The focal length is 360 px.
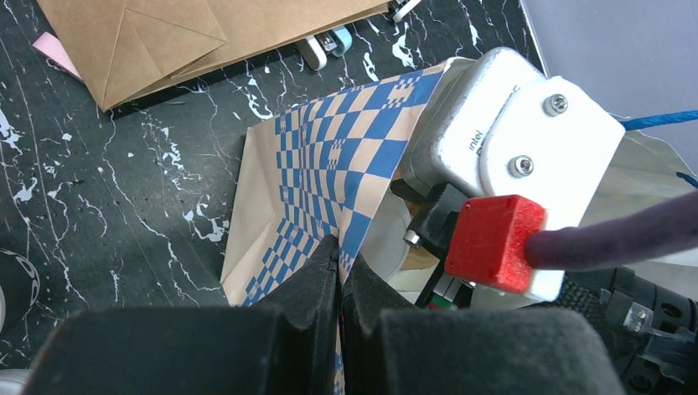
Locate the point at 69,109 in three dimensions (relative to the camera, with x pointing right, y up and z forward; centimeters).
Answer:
(-23.7, 7.5, 30.2)

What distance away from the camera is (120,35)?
0.279m

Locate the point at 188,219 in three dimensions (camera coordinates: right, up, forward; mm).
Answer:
(-150, -20, 337)

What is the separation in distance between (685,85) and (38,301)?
74.7 centimetres

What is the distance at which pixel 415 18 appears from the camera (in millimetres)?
458

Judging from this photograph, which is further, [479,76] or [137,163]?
[137,163]

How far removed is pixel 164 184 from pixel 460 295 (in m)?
0.291

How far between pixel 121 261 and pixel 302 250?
0.220m

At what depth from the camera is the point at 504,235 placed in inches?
3.19

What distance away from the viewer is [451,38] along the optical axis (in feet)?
1.581

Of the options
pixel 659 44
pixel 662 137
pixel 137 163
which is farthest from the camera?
pixel 662 137

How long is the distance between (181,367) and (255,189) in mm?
290

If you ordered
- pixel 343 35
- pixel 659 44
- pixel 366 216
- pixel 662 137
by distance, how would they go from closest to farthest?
pixel 366 216 → pixel 343 35 → pixel 659 44 → pixel 662 137

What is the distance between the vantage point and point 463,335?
0.104 feet

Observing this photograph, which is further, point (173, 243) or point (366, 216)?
point (173, 243)

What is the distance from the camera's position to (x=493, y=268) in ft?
0.269

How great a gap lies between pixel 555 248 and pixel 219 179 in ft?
1.059

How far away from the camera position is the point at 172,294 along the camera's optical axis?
0.328 metres

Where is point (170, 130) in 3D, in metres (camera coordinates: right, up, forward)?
(-0.166, 0.062, 0.334)

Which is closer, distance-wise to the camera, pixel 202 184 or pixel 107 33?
pixel 107 33

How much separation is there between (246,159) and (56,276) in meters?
0.183

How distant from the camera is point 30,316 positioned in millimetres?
284

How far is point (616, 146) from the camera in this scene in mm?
94
